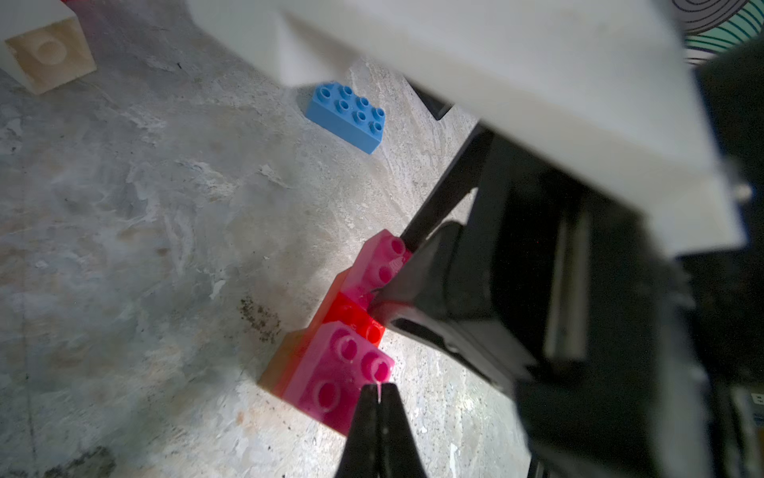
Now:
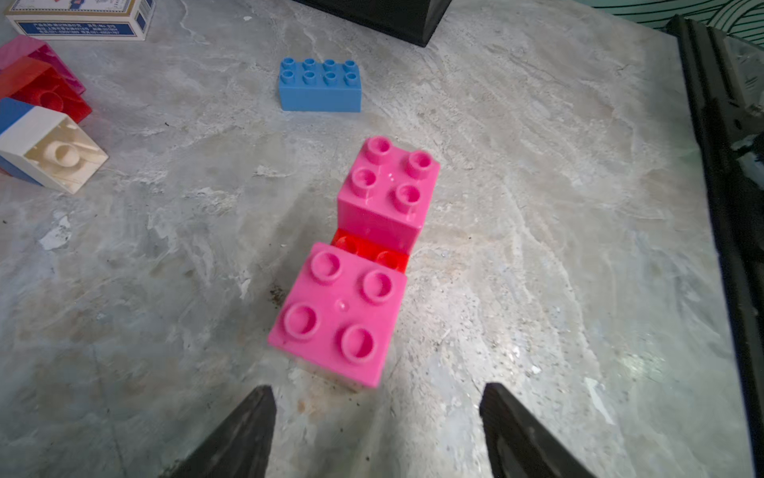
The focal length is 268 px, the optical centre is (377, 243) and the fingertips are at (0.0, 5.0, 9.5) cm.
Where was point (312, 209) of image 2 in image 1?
[301, 232]
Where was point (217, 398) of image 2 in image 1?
[159, 393]
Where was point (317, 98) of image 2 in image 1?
[341, 126]
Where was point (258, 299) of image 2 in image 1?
[227, 304]
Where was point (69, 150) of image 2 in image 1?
[57, 49]
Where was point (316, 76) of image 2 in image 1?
[349, 109]
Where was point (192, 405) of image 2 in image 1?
[131, 394]
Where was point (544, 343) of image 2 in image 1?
[435, 411]
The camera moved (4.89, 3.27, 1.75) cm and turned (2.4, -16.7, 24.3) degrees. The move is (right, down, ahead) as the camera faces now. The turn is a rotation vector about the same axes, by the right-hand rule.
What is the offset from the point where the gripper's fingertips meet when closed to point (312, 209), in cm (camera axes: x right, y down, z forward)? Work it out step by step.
In image 1: (301, 232)
Lens distortion: small
Corrected for the turn = (301, 232) rotated by (-2.4, 16.7, -24.3) degrees = (383, 258)
Disparity in x = 383 - 312 = 71 px
Pixels from centre = 383 - 377 = 6 px
Depth = (focal length · move right - pixels from centre · move ahead) / disparity = (268 · 4.89 - 6 · 1.75) / 71 = (1310.52 - 10.5) / 71 = 1300.02 / 71 = 18.3 cm
Right of the camera ≈ -4.4 cm
Down from the camera ≈ -2.1 cm
Offset = (right, down, depth) - fingertips = (-4.4, -2.1, 18.3) - (0.0, 5.0, 9.5) = (-4.4, -7.1, 8.8) cm
Between the fingers? no
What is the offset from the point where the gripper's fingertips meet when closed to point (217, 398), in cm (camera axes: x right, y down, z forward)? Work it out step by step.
In image 1: (159, 393)
Lens distortion: small
Corrected for the turn = (159, 393) rotated by (-2.4, 16.7, -24.3) degrees = (330, 440)
Disparity in x = 330 - 217 = 113 px
Pixels from centre = 330 - 377 = -47 px
Depth = (focal length · move right - pixels from centre · move ahead) / disparity = (268 · 4.89 - (-47) · 1.75) / 113 = (1310.52 - (-82.25)) / 113 = 1392.77 / 113 = 12.3 cm
Right of the camera ≈ -7.4 cm
Down from the camera ≈ 6.7 cm
Offset = (right, down, depth) - fingertips = (-7.4, 6.7, 12.3) - (0.0, 5.0, 9.5) = (-7.4, 1.7, 2.8) cm
Between the fingers? no
